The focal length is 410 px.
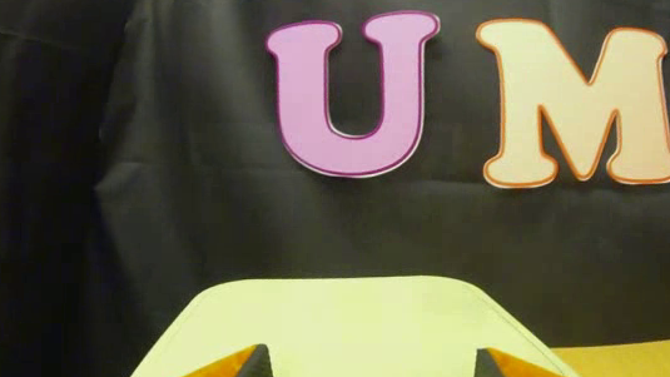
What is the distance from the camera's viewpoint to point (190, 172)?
0.77 metres

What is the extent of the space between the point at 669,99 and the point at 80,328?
3.812 ft

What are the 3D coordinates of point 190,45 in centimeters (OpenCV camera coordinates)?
(-29.9, -32.2, 72.8)

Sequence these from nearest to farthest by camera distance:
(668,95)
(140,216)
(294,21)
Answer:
(668,95) < (294,21) < (140,216)

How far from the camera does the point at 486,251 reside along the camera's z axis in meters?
0.60

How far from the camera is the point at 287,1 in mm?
650

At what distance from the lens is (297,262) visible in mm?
721

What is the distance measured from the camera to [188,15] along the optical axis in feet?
2.37

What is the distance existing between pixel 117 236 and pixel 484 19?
0.83 m

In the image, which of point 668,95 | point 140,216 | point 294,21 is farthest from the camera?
point 140,216

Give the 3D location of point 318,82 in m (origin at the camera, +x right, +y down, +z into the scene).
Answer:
(-0.030, -0.202, 0.650)

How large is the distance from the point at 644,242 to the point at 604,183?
14.2 centimetres

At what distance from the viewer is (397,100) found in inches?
23.88

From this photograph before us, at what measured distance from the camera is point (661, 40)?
454 millimetres

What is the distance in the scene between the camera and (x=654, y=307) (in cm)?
51.1

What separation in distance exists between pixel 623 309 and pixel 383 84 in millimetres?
608

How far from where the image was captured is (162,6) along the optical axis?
736 mm

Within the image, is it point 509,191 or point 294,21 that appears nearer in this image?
point 509,191

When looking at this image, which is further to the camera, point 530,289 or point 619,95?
point 530,289

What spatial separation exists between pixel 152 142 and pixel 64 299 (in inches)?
15.72

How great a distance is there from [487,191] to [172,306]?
67.7cm

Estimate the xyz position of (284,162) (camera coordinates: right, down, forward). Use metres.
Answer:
(-0.089, -0.052, 0.697)

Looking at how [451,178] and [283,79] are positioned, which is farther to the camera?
[283,79]
